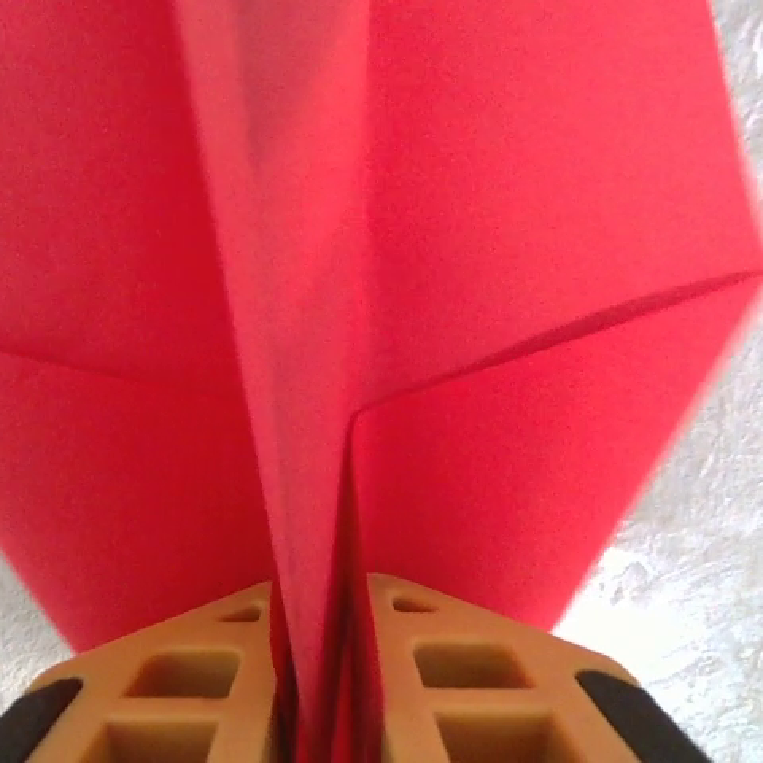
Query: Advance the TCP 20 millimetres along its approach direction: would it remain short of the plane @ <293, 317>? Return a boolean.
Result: False
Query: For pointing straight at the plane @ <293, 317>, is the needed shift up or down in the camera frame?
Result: Up.
